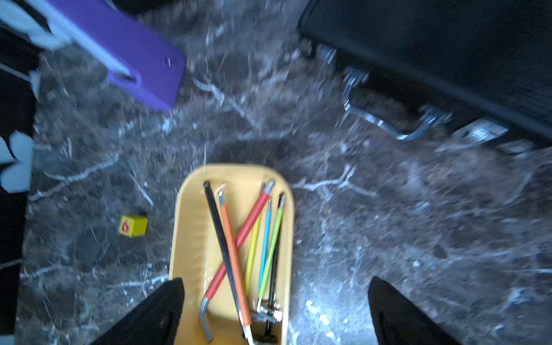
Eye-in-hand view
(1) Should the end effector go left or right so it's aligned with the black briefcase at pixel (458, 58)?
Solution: Right.
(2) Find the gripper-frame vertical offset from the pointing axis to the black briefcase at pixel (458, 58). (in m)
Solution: Up: 0.100m.
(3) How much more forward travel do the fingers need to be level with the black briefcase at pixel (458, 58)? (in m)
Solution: 0.159m.
